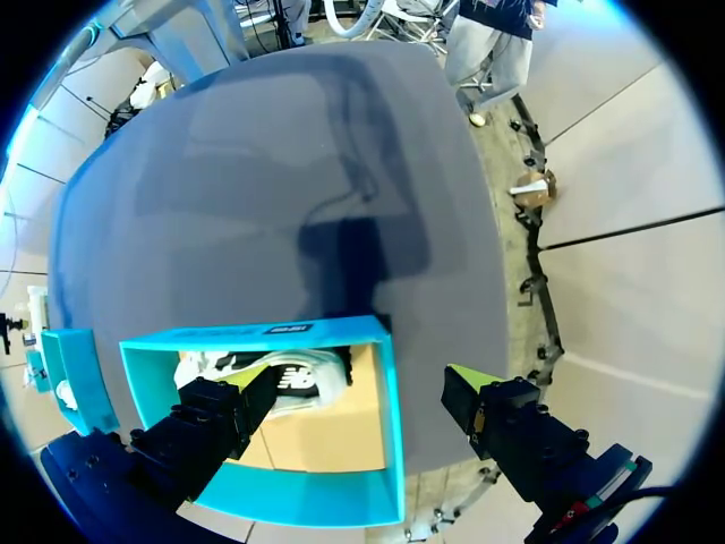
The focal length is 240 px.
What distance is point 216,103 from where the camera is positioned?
1.177ft

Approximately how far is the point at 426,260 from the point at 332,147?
24.3 centimetres

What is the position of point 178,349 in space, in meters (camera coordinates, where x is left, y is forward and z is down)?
(0.203, 0.201, 0.080)

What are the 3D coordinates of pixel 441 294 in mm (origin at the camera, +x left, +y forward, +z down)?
(-125, 357, 26)

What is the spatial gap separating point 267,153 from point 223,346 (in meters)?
0.325

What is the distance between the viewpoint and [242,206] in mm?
352

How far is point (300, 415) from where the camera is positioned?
33.6cm

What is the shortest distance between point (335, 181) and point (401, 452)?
38.3cm

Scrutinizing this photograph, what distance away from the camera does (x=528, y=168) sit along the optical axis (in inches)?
47.90

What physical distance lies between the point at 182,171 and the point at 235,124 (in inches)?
5.62

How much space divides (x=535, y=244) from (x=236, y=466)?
5.470 ft

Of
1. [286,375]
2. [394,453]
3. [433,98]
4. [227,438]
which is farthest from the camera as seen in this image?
[433,98]

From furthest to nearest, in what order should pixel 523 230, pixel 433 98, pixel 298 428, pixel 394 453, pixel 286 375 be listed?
1. pixel 523 230
2. pixel 433 98
3. pixel 298 428
4. pixel 286 375
5. pixel 394 453

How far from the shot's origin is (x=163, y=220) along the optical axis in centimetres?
34.5

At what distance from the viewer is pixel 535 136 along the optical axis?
3.877 ft

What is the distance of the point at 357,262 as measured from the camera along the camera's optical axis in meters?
0.355

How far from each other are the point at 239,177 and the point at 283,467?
0.534 metres

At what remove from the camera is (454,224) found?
36.4cm

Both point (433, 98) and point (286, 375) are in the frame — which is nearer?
point (286, 375)

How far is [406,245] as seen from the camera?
0.359 metres

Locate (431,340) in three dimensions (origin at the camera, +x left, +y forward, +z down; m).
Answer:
(-0.110, 0.354, 0.098)

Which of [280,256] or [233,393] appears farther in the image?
[280,256]

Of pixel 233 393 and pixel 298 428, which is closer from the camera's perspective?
pixel 233 393
